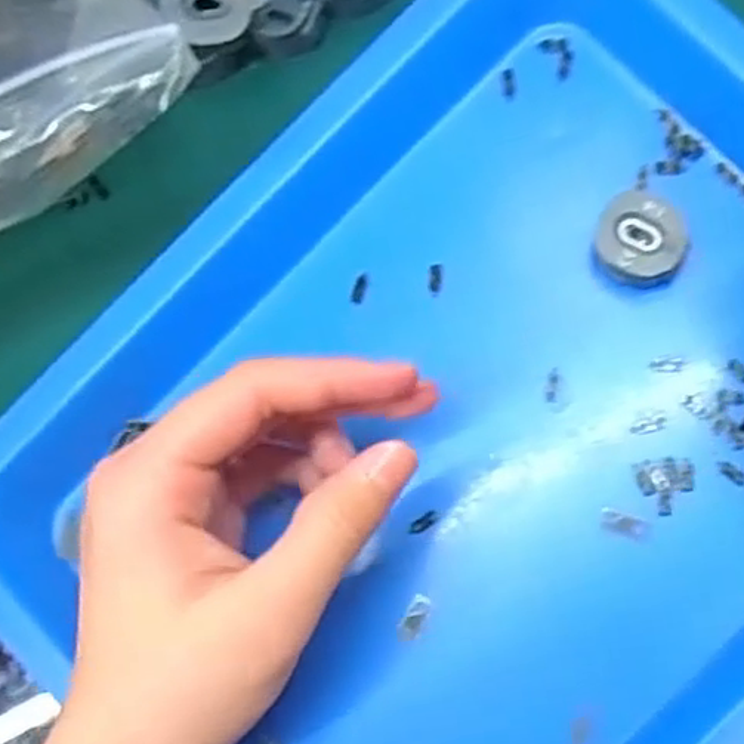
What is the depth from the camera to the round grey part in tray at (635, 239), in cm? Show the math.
Opposite edges: (641, 190), (641, 287)
True span parallel to the image plane ≈ 3.0 cm
Apparent span = 287 − 190 = 97 px
Focal length ≈ 930 px
Depth = focal length × true span ÷ apparent span = 930 × 3.0 ÷ 97 = 28.8 cm
